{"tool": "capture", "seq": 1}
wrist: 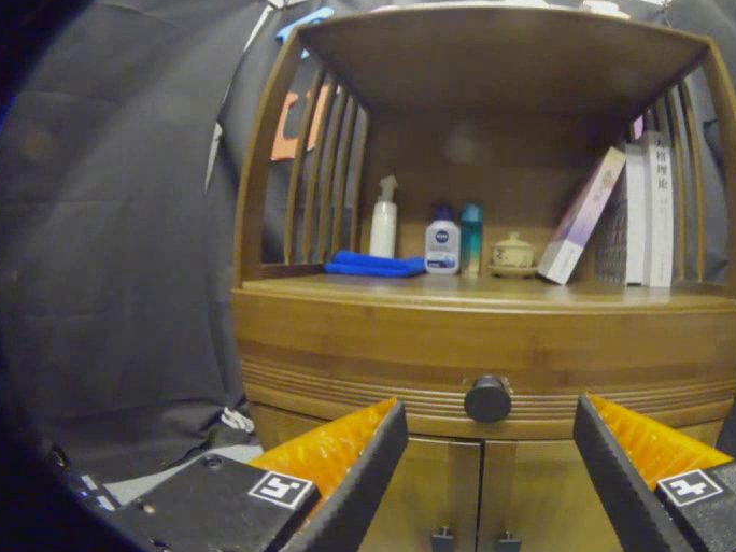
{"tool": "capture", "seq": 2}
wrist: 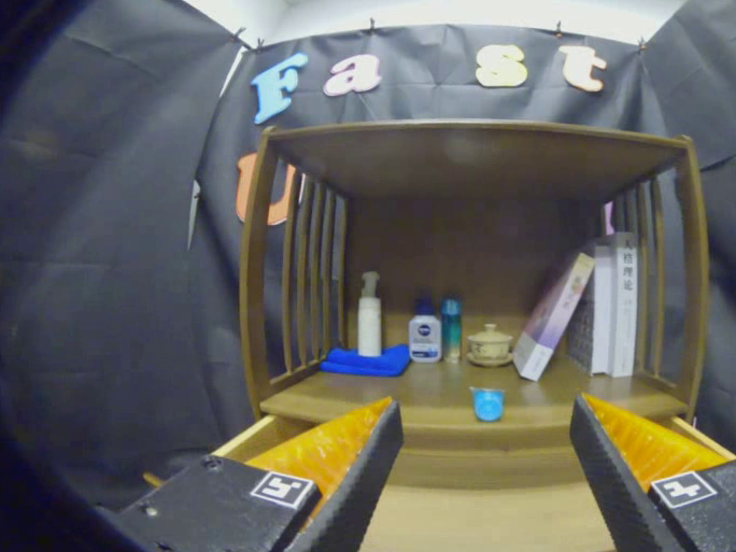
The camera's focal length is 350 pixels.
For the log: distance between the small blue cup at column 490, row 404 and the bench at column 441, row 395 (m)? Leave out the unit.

0.118

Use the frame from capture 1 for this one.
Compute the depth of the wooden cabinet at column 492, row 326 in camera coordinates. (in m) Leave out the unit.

0.267

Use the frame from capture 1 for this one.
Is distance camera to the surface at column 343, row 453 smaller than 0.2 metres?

Yes

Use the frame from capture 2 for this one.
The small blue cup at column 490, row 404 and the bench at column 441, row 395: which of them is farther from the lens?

bench

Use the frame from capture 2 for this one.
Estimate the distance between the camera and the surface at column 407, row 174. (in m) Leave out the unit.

0.539

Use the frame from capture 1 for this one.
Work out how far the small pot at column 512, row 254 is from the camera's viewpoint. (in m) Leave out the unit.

0.511

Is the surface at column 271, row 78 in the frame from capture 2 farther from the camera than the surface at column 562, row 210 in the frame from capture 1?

Yes

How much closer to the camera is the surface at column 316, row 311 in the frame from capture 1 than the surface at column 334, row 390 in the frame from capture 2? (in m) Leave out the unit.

0.155

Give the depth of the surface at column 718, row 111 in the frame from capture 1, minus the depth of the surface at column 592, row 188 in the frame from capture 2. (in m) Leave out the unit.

-0.310

